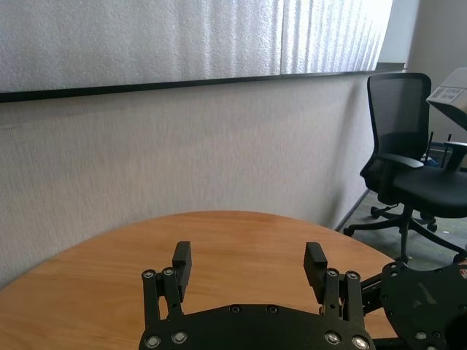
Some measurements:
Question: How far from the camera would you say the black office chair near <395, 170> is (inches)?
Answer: 56.4

